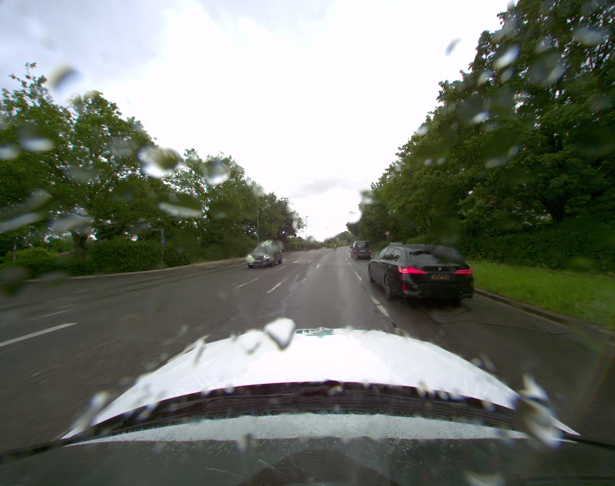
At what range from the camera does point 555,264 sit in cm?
967

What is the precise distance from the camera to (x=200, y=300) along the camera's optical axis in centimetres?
651

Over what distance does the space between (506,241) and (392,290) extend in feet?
36.7

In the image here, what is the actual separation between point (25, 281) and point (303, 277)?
20.0 m

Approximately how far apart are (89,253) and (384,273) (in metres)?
22.6

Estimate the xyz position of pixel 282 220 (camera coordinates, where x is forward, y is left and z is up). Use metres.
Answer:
(49.17, 6.23, 4.52)

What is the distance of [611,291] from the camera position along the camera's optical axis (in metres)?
4.53

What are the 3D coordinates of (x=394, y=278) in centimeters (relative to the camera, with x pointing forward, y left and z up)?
(518, -187, -81)

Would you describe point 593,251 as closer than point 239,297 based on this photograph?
No

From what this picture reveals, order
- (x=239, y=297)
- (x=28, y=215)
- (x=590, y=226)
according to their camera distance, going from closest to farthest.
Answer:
(x=239, y=297) < (x=590, y=226) < (x=28, y=215)

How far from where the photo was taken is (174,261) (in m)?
20.2

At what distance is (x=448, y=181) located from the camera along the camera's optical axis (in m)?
13.6

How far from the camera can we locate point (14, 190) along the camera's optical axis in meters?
13.3

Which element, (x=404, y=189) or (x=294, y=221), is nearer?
(x=404, y=189)

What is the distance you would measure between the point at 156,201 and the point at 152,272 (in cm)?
677

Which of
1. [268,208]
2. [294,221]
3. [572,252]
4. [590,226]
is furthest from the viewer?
[294,221]

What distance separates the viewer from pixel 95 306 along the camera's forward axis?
627 centimetres

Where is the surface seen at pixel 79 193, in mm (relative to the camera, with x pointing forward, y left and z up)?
(15947, 16078, 3301)

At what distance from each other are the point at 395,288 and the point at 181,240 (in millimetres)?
21938

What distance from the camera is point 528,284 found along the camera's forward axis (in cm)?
568

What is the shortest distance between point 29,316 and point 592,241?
1735 centimetres

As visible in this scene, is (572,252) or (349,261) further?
(349,261)

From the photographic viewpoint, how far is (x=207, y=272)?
14624 mm
